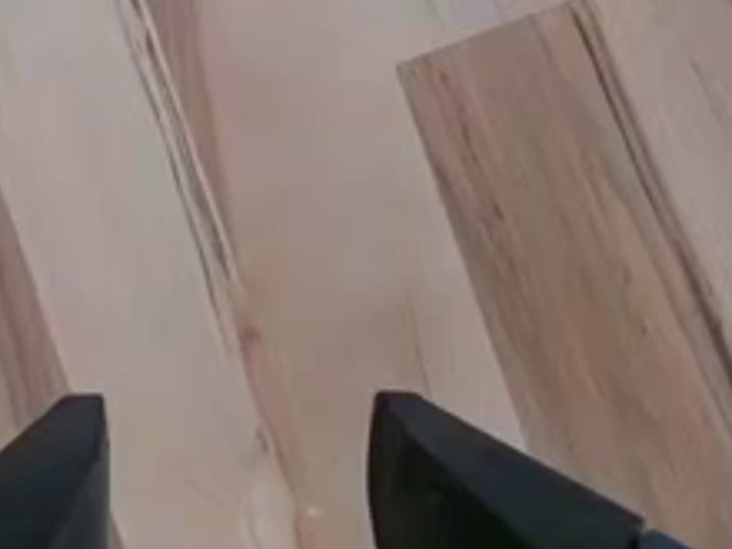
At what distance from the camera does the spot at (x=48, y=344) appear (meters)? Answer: 0.232 m.
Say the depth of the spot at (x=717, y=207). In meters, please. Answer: 0.229 m.
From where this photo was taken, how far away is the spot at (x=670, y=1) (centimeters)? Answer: 22.6 cm.
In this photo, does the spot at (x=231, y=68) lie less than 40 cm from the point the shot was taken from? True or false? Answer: True.
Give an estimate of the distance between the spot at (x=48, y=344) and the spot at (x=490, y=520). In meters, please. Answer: 0.171 m.
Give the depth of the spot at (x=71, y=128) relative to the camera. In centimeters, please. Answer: 22.9 cm.
